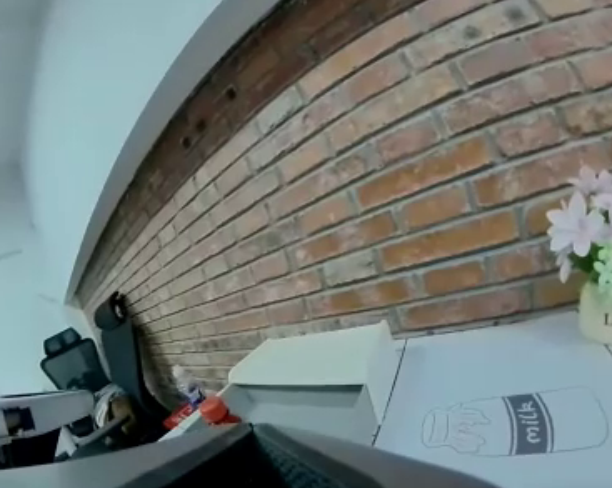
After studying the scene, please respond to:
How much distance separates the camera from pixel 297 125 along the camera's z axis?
50.0 centimetres

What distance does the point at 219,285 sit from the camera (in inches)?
27.34

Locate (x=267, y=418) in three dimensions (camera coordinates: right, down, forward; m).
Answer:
(-0.051, 0.270, 0.328)

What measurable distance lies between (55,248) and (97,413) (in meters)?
1.249

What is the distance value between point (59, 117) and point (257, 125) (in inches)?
43.01

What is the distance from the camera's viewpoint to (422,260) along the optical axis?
437mm

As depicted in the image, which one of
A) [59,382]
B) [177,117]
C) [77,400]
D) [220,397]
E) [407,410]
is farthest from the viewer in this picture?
[59,382]

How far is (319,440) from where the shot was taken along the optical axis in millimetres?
78

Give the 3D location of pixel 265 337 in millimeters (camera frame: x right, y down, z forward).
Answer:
(-103, 250, 641)

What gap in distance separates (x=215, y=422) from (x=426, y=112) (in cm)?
53.7

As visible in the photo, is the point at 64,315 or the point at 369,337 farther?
the point at 64,315

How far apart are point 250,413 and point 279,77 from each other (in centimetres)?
64.3

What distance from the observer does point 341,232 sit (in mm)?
499

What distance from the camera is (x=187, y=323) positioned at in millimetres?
827

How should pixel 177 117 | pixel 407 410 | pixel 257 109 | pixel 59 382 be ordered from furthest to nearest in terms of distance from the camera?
pixel 59 382 > pixel 177 117 > pixel 257 109 > pixel 407 410

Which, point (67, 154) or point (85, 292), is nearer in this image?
point (67, 154)

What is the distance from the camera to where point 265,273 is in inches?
23.74

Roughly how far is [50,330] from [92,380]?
2.286ft

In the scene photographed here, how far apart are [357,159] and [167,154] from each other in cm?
56.4

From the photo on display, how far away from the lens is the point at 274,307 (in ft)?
1.995

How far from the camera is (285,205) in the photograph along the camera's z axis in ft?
1.785

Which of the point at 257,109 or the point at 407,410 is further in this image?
the point at 257,109

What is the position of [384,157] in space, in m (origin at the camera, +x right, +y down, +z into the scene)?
(0.134, -0.148, 0.440)
